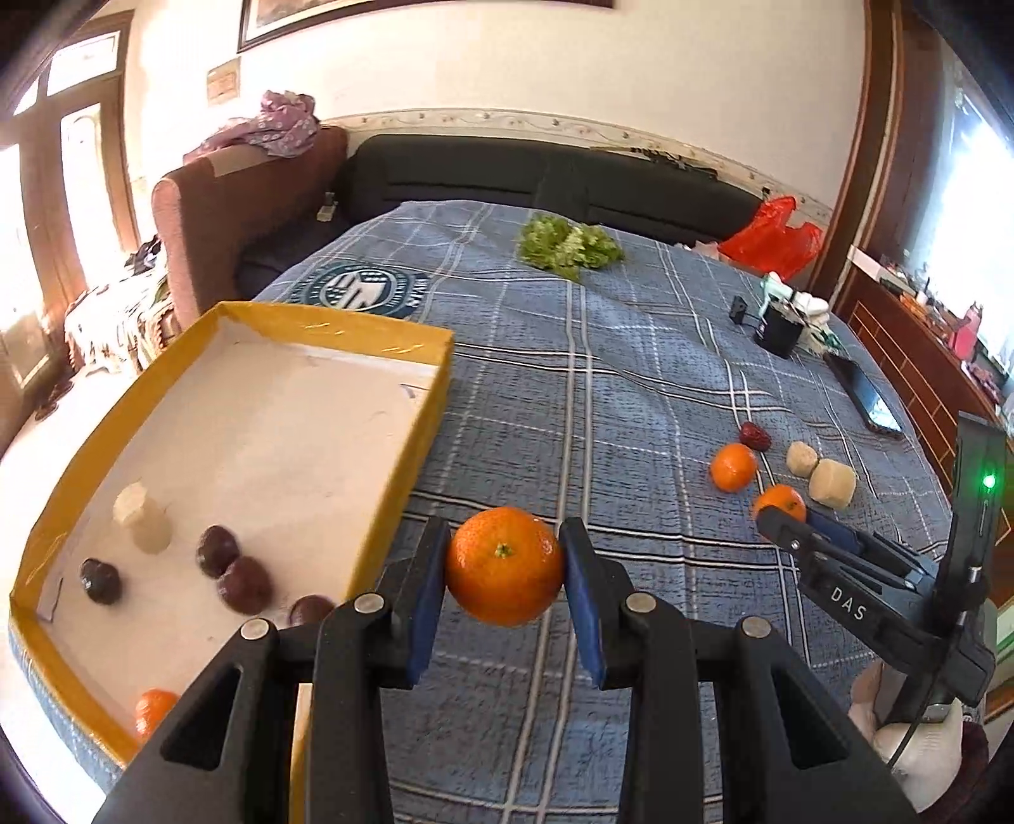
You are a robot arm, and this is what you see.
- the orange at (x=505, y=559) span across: 33 mm
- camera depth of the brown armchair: 882 mm
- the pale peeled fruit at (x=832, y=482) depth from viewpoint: 218 mm
